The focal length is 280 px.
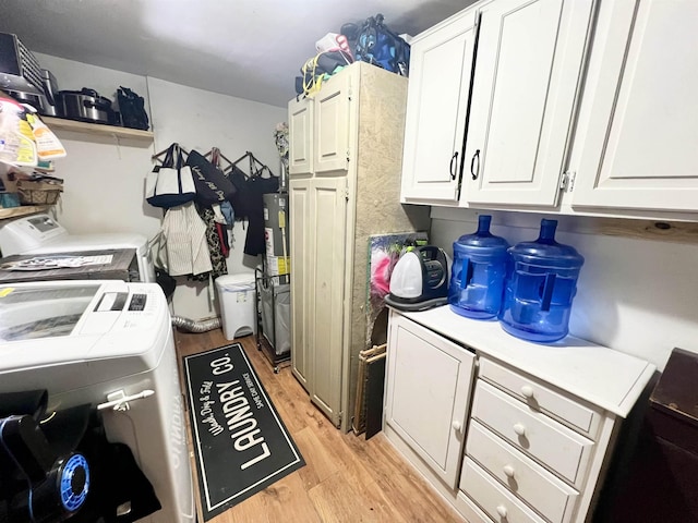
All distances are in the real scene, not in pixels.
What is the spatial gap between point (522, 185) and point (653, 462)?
37.4 inches

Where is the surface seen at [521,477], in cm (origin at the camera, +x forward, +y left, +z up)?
(102, -62, -78)

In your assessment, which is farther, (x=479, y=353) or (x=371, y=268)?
(x=371, y=268)

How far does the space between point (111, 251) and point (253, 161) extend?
1.60m

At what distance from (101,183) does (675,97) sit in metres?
3.31

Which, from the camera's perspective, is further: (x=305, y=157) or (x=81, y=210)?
(x=81, y=210)

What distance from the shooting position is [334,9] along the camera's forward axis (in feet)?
4.57

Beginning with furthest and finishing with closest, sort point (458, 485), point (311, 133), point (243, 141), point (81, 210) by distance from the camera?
point (243, 141)
point (81, 210)
point (311, 133)
point (458, 485)

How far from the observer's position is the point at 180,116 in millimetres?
2498

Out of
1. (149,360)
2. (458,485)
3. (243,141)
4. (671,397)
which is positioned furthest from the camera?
(243,141)

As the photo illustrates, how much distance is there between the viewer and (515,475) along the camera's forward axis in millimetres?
1035

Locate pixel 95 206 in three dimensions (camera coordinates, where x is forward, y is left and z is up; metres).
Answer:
(2.31, 2.08, 0.45)

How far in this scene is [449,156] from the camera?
4.21ft

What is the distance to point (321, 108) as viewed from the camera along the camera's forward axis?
155 cm

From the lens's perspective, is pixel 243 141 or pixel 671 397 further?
pixel 243 141

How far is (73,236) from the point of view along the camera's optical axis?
6.84 feet

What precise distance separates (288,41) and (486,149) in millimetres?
1384

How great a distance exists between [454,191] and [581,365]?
32.4 inches

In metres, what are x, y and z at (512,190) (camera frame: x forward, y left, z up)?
(1.09, -0.63, 0.28)

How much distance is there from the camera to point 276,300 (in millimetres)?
2268

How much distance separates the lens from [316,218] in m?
1.70

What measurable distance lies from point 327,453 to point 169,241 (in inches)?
83.5

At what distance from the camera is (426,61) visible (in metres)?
1.32
